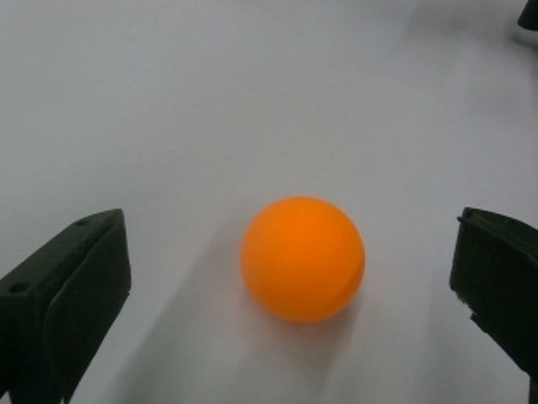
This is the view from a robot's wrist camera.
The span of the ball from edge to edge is 1.5 inches.
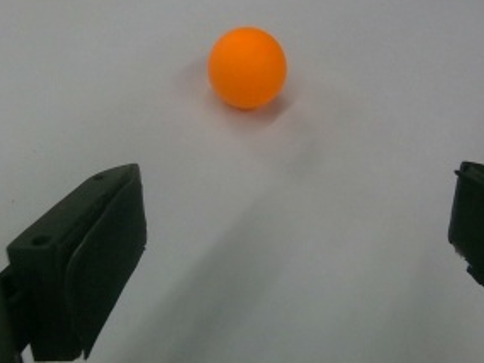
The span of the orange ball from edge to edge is 1.5 inches.
